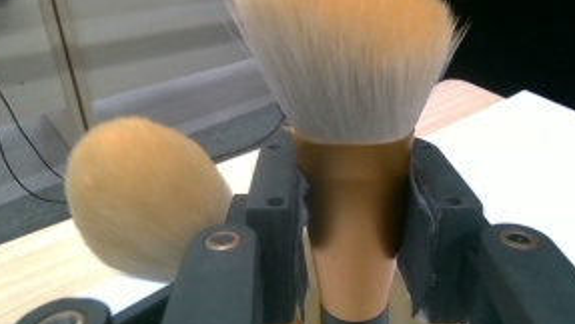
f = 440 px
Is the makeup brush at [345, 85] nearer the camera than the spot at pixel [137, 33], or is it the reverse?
The makeup brush at [345, 85], it seems.
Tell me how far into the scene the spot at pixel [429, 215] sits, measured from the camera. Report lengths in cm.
It's 7.8 centimeters away.
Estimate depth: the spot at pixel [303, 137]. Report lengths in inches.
3.4 inches or so.
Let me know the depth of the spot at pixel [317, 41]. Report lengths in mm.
Estimated at 73 millimeters.
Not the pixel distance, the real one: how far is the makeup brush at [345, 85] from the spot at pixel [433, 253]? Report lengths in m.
Looks like 0.034 meters.
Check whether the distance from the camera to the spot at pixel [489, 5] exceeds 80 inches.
no
